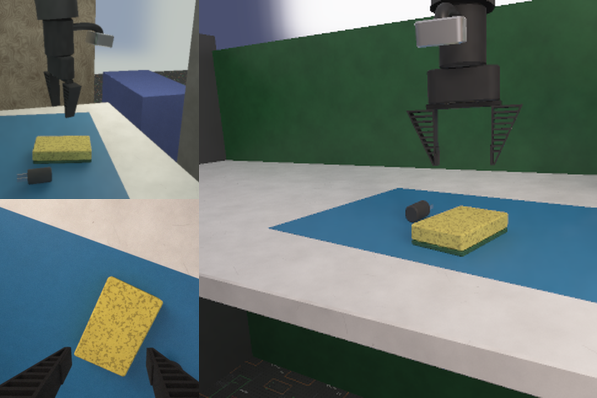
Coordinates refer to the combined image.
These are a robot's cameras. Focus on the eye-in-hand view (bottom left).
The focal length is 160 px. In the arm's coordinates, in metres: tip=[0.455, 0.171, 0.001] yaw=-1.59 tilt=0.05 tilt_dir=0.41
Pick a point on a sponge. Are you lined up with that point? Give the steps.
Sponge: at (118, 326)
Going straight down, the gripper lands at: (114, 328)
Error right in the picture ≈ 0.004 m
Error up in the picture ≈ 0.002 m
Picture right, in the arm's axes = (cos(yaw), sin(yaw)) = (cos(-1.59), sin(-1.59)) = (-0.019, -1.000)
Picture up, in the arm's axes = (-sin(yaw), cos(yaw)) = (1.000, -0.019)
Move = error right · picture right + error up · picture up = 0.004 · (-0.019, -1.000) + 0.002 · (1.000, -0.019) = (0.002, -0.004) m
Goal = tip + move = (0.455, 0.171) + (0.002, -0.004) = (0.457, 0.167) m
Length of the move = √(0.002² + (-0.004)²) = 0.004 m
Lined up (within 0.02 m)? 0.004 < 0.02, so yes
